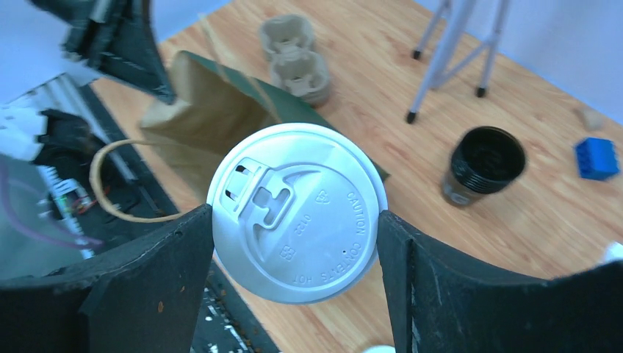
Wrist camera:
Question: What depth does the camera see the green paper bag at pixel <217, 113> at? Answer in centimeters. Digits only.
Answer: 41.3

Question: What does the cup at pixel <487, 159> measure lengthwise? Answer in centimeters. Digits only.
Answer: 13.0

Question: How much is the width of the cup at pixel <487, 159>? Answer in centimeters. Digits only.
Answer: 8.5

